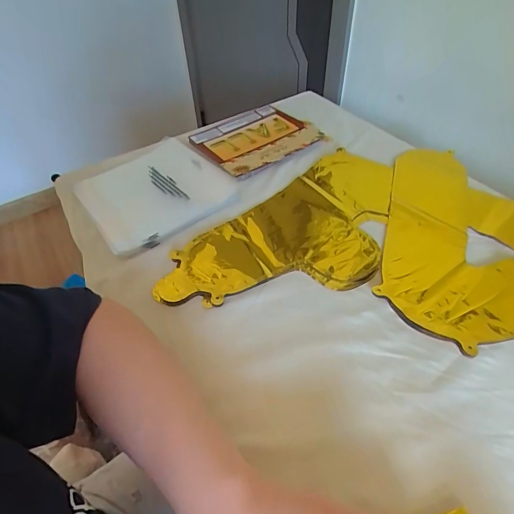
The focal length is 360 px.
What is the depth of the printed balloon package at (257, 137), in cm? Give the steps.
Edges: (189, 140), (324, 135)
Real size ≈ 25.5 cm
Size in the image = √((324 − 189)² + (140 − 135)²) = 135 px
Distance from the camera = focal length × real size ÷ size in the image = 360 × 25.5 ÷ 135 = 68.0 cm
